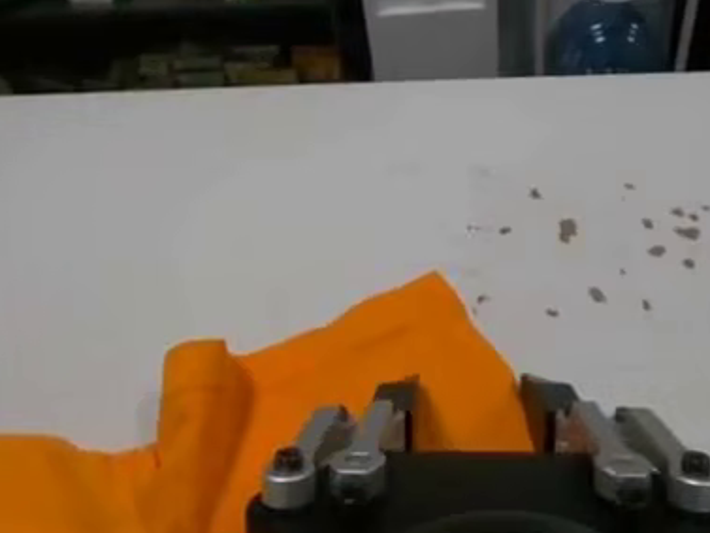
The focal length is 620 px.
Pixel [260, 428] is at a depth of 259 millimeters.
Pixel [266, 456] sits 240 millimeters from the camera.
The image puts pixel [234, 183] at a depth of 356 millimeters.
